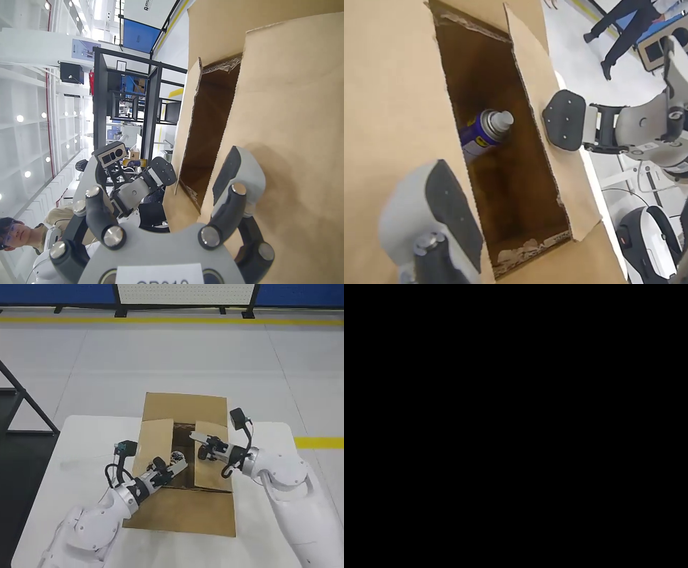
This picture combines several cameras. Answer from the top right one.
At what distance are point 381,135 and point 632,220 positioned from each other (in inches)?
75.66

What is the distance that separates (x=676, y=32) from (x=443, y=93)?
0.21 metres

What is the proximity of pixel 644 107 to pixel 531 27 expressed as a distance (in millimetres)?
194

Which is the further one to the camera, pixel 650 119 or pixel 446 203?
pixel 650 119

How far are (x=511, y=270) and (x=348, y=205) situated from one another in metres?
0.11

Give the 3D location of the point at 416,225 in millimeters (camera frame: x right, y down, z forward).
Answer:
(-31, 26, 82)

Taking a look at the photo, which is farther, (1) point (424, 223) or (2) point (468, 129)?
(2) point (468, 129)

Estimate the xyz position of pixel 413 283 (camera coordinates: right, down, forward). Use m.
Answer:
(-0.032, 0.044, 0.080)

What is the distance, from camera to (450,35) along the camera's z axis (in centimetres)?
28.0

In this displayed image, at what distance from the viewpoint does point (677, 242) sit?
67.81 inches

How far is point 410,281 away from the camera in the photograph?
0.262 feet

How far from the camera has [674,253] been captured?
1.60 metres

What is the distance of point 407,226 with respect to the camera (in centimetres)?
8.1

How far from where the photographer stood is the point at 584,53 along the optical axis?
2.77 meters

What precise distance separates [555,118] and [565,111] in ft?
0.04

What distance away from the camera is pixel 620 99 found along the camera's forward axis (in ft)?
10.46

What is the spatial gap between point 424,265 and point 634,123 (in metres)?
0.19

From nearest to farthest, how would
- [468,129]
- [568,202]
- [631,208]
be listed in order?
[568,202] < [468,129] < [631,208]

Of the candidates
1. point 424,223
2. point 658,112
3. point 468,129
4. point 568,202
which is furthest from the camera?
point 468,129

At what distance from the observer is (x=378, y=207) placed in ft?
0.44

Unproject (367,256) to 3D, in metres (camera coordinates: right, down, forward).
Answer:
(-0.069, 0.054, 0.125)

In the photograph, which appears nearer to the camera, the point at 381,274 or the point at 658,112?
the point at 381,274

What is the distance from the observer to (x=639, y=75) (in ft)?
13.99
